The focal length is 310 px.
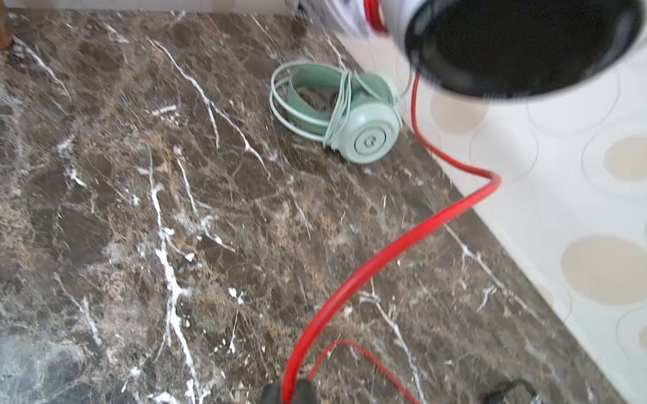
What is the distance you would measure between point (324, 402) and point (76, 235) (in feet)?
1.03

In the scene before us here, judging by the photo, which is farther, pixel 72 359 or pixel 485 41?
pixel 72 359

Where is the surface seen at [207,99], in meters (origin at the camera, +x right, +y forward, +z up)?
(-0.186, 0.487, 0.153)

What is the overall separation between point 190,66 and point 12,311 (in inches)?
15.96

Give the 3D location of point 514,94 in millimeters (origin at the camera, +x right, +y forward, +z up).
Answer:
(73, 133, 39)

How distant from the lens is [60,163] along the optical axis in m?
0.33

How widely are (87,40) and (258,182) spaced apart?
1.091 feet

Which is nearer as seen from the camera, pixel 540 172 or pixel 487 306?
pixel 487 306

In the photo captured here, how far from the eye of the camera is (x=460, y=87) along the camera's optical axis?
0.14 m

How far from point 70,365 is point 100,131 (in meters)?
0.26

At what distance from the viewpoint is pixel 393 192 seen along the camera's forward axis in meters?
0.56

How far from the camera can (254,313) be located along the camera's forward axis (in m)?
0.34

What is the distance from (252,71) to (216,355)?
0.46 metres

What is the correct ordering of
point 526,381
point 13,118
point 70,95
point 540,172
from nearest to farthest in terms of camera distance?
point 13,118 → point 70,95 → point 526,381 → point 540,172

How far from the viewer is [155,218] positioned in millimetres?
350

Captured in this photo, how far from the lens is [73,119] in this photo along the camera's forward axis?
369 millimetres

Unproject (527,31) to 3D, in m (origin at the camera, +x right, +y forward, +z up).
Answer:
(0.061, 0.106, 0.048)

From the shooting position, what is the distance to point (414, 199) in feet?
1.88

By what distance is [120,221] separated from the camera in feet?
1.08

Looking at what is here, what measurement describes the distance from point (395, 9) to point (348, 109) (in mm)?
377

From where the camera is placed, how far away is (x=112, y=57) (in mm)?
448

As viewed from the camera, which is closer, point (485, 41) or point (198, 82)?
point (485, 41)

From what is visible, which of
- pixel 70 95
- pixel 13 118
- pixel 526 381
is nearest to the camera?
pixel 13 118
